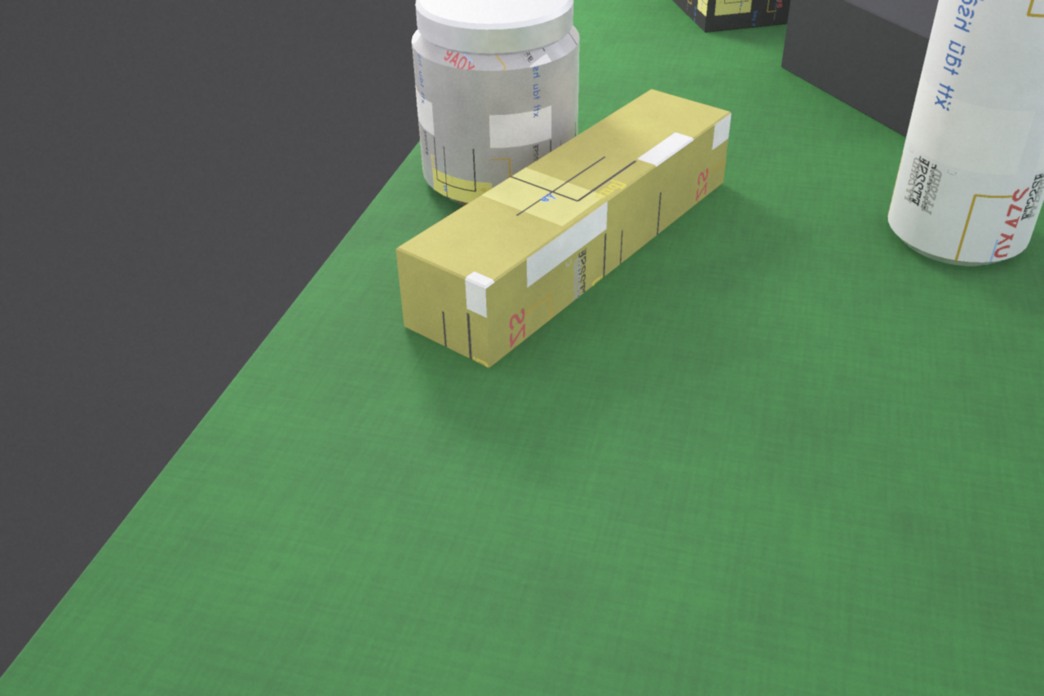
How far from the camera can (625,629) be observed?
12.33 inches

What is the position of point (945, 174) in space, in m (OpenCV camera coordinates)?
(0.184, -0.076, 0.443)

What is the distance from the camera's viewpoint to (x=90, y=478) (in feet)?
5.57

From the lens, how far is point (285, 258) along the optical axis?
2221 millimetres

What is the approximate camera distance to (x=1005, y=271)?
18.27 inches

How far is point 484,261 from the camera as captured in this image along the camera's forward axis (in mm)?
403

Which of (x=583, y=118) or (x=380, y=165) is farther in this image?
(x=380, y=165)

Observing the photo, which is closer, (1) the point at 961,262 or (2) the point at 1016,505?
(2) the point at 1016,505

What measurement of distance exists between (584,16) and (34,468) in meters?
1.39

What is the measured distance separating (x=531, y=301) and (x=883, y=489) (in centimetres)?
15.5

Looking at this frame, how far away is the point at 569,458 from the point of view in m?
0.37

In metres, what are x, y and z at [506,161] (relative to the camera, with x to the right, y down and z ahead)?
(-0.008, -0.090, 0.492)

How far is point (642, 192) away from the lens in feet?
1.52

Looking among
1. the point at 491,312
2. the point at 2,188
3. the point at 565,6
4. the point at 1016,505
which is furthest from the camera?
the point at 2,188

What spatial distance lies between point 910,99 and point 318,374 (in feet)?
1.19

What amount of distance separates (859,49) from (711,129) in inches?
5.81

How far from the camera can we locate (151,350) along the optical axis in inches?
77.60
